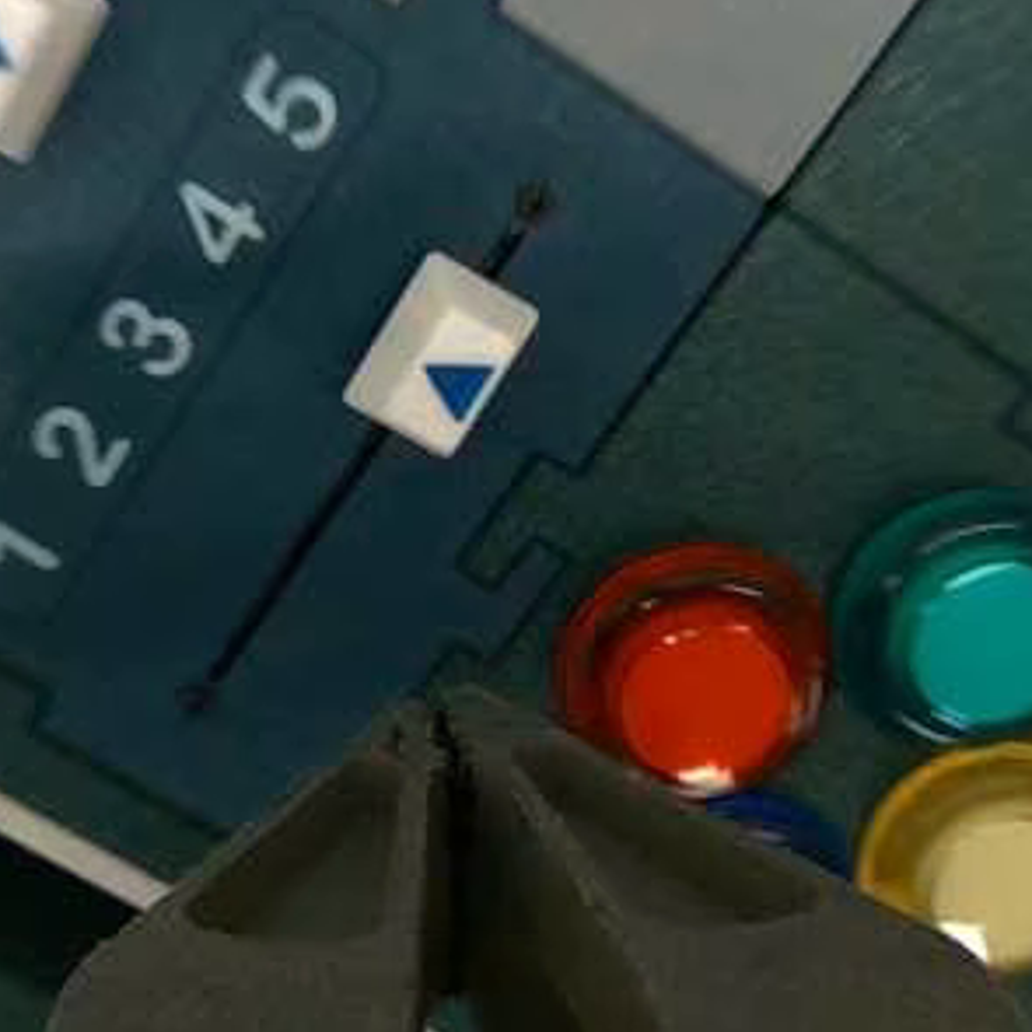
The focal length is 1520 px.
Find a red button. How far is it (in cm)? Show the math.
Pixel: (697, 634)
Edges: (586, 603), (812, 715)
Span in the image = sqrt((812 - 586)**2 + (715 - 603)**2) = 252 px
Real span ~ 2.9 cm
Distance = focal length * real span / span in the image = 1520 * 2.9 / 252 = 17.5 cm
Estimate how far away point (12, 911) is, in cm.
20.4
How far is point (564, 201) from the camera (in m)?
0.17
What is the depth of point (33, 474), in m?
0.17
